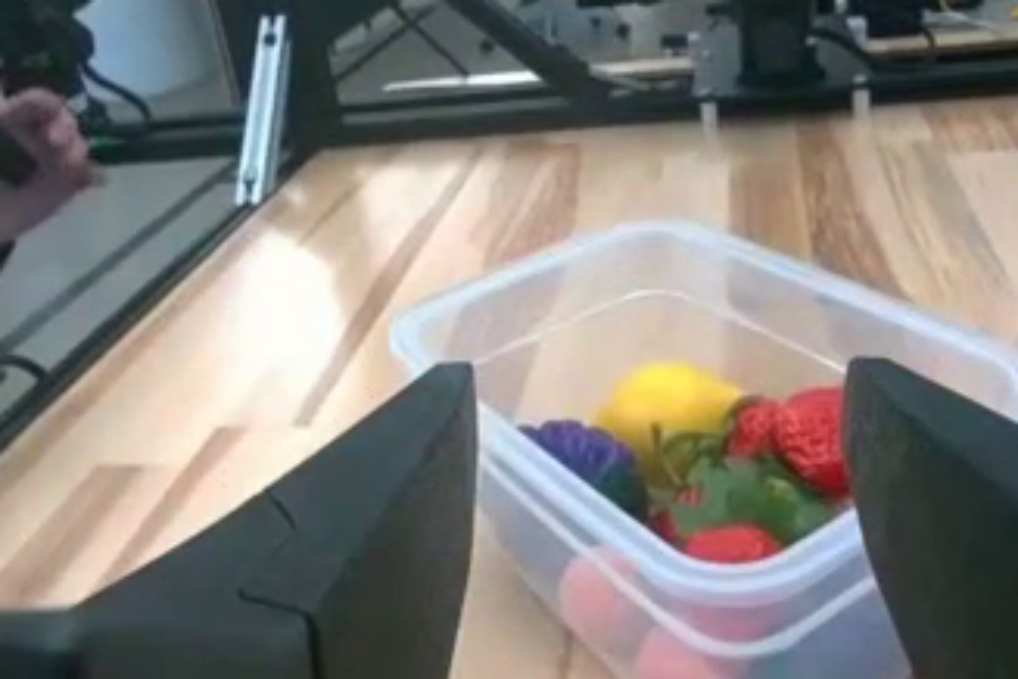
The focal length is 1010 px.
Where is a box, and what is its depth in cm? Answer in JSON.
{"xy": [642, 294], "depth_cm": 37.6}
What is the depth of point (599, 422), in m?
0.357
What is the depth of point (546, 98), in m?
0.794
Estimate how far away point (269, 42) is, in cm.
76.0
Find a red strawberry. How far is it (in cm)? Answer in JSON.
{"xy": [807, 415], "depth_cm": 30.5}
